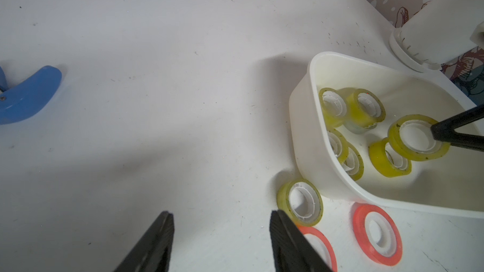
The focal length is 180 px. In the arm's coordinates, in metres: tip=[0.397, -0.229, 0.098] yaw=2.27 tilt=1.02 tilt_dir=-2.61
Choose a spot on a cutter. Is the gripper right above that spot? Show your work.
Cutter: at (16, 96)
Where the gripper would land: (199, 222)
Offset right in the image ≈ -0.166 m
Offset up in the image ≈ 0.086 m
Image right, in the arm's axes = (cos(yaw), sin(yaw)) = (cos(2.27), sin(2.27)) = (-0.644, 0.765)
Image up, in the arm's axes = (-sin(yaw), cos(yaw)) = (-0.765, -0.644)
Move = offset right × image right + offset up × image up = -0.166 × (-0.644, 0.765) + 0.086 × (-0.765, -0.644) = (0.041, -0.182) m
New position = tip + move = (0.397, -0.229) + (0.041, -0.182) = (0.438, -0.411) m
Length of the move = √(0.041² + (-0.182)²) = 0.187 m
Lined up (within 0.02 m)? 0.187 ≥ 0.02, so no
